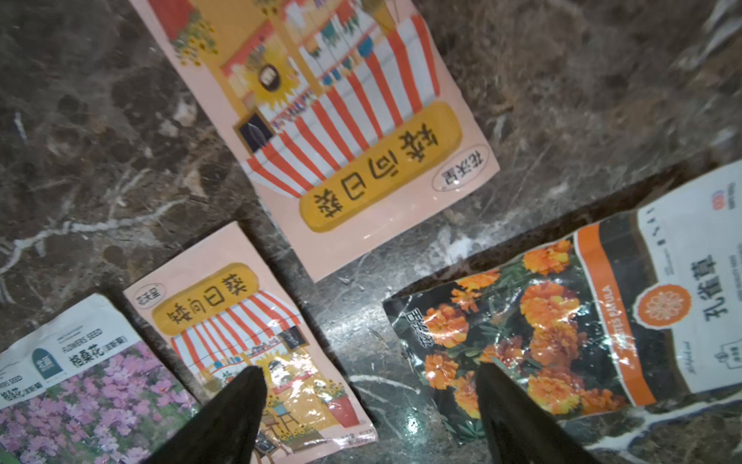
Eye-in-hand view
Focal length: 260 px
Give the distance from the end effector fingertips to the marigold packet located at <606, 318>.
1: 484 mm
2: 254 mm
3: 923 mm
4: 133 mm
4
